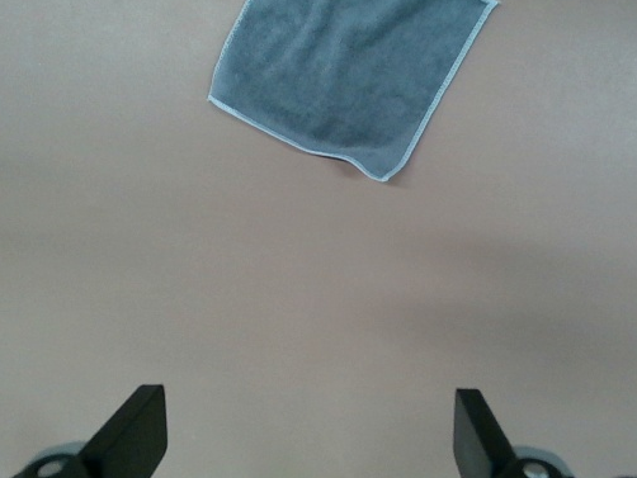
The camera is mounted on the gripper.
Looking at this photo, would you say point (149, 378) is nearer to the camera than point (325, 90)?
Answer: No
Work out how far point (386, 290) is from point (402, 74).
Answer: ~0.247 m
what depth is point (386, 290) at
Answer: ~0.579 m
